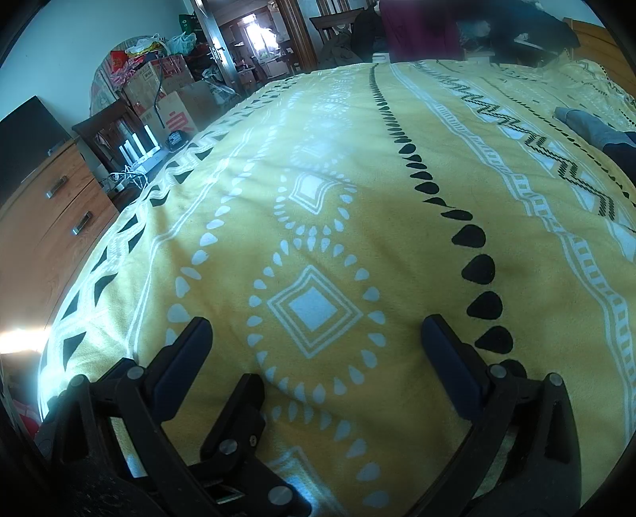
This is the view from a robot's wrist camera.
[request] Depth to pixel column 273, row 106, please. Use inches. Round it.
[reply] Somewhere near 19 inches.
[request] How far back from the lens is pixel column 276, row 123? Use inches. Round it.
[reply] Roughly 15 inches.
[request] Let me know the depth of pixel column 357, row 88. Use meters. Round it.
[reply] Approximately 0.43 meters.
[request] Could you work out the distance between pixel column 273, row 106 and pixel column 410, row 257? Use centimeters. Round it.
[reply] Just about 53 centimeters.
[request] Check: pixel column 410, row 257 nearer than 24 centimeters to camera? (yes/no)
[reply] yes
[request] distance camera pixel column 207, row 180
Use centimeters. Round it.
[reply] It's 29 centimeters away.
